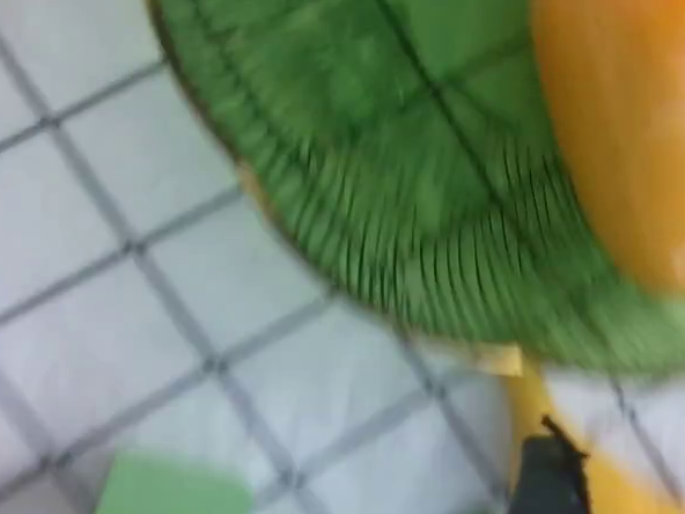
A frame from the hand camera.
Comparing the plate at (328, 52) with the mango at (653, 64), the nearer to the camera is the mango.
The range from the camera to the point at (619, 504) is 11 in.
Looking at the point at (624, 435) and the point at (359, 265), the camera sits closer to the point at (359, 265).
